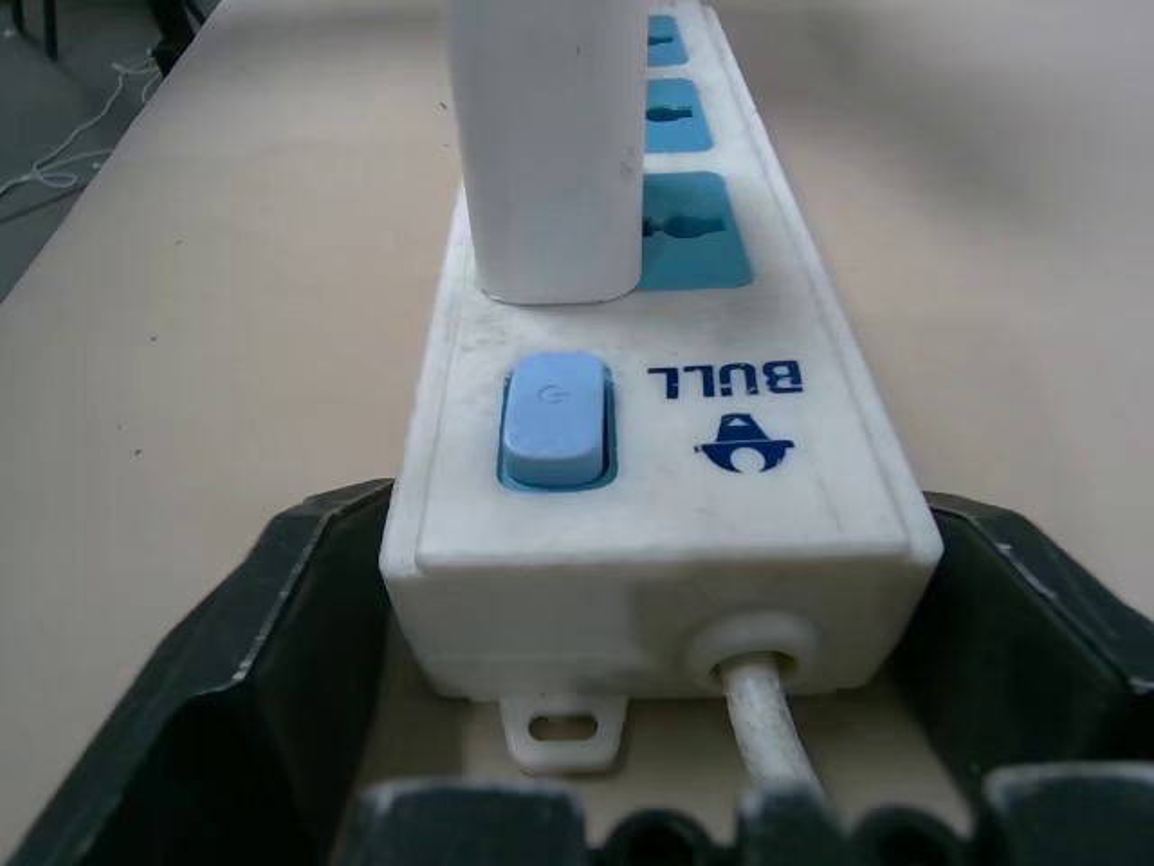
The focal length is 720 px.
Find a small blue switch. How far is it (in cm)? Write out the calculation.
Pixel: (554, 401)
Edges: (504, 419), (605, 421)
Size in the image = √((605 - 504)² + (421 - 419)²) = 101 px
Real size ≈ 1.1 cm
Depth = focal length × real size / size in the image = 720 × 1.1 / 101 = 7.8 cm
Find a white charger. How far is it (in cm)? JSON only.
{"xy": [655, 491], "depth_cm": 7.5}
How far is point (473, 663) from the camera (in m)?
0.081
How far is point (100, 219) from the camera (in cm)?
19.8
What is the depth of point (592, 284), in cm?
9.5
